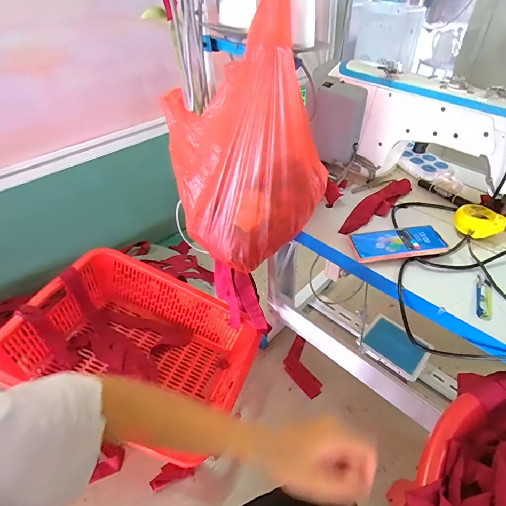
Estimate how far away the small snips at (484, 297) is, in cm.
52.6
